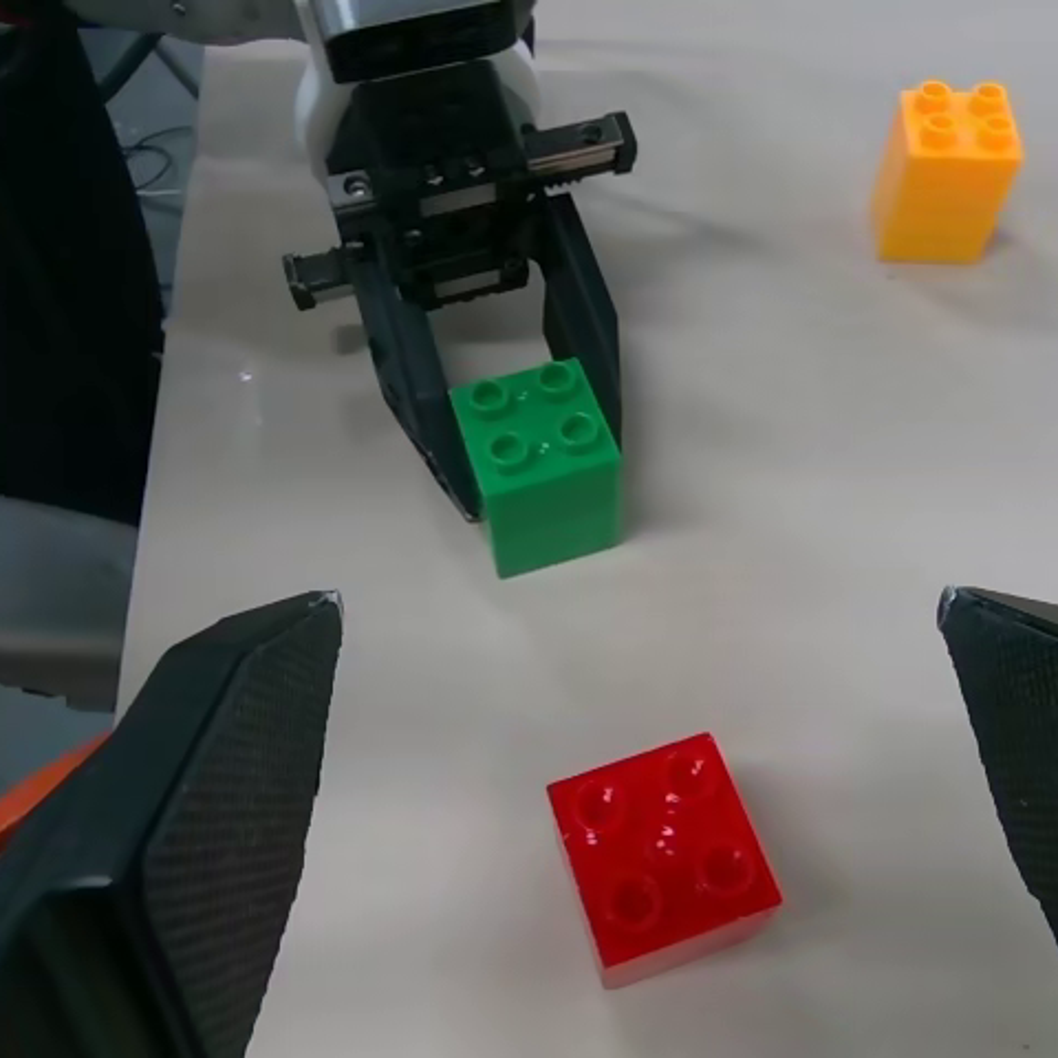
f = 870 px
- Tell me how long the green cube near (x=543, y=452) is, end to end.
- End to end, the green cube near (x=543, y=452) spans about 4.3cm.
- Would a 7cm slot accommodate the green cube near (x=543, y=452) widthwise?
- Yes.
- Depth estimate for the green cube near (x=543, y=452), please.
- The camera sees the green cube near (x=543, y=452) at a depth of 17.9cm.
